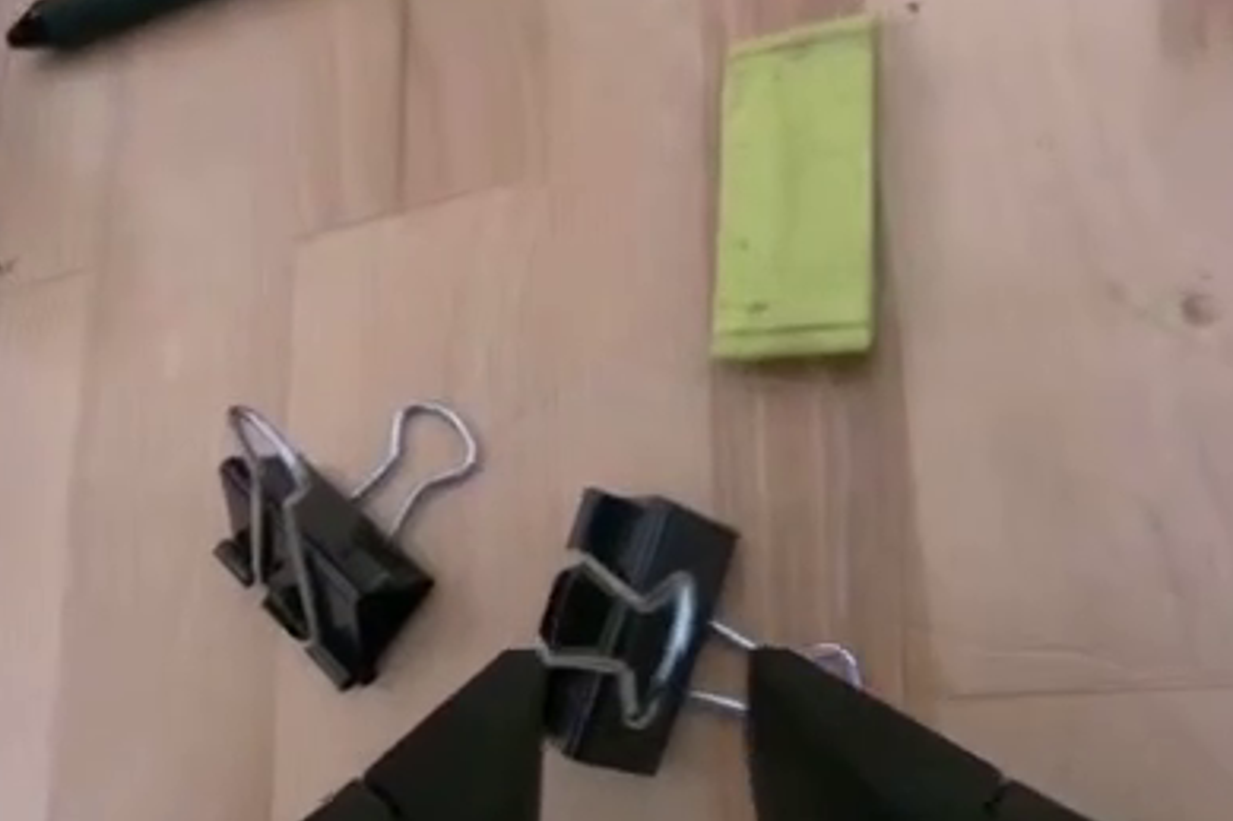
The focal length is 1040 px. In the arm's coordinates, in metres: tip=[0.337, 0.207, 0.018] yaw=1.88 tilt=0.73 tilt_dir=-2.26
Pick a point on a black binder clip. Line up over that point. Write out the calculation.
Black binder clip: pixel (629, 626)
Spot straight below the gripper: (698, 701)
Error right in the picture ≈ -0.008 m
Error up in the picture ≈ 0.009 m
Picture right, in the arm's axes = (cos(yaw), sin(yaw)) = (cos(1.88), sin(1.88)) = (-0.304, 0.953)
Picture up, in the arm's axes = (-sin(yaw), cos(yaw)) = (-0.953, -0.304)
Move = error right × picture right + error up × picture up = -0.008 × (-0.304, 0.953) + 0.009 × (-0.953, -0.304) = (-0.006, -0.010) m
New position = tip + move = (0.337, 0.207) + (-0.006, -0.010) = (0.331, 0.197) m
Length of the move = √((-0.006)² + (-0.010)²) = 0.012 m
Lined up to begin with (within 0.02 m)? 0.012 < 0.02, so yes
